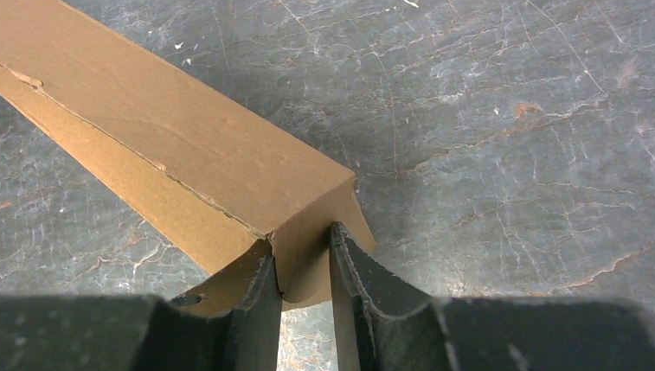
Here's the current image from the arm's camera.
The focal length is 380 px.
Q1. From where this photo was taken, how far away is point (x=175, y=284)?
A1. About 35.8 cm from the camera.

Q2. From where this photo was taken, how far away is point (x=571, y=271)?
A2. About 28.5 cm from the camera.

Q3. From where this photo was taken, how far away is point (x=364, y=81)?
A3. About 34.8 cm from the camera.

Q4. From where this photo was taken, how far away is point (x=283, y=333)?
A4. About 32.6 cm from the camera.

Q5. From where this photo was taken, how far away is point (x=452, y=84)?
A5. About 32.9 cm from the camera.

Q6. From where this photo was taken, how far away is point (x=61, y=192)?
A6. About 41.0 cm from the camera.

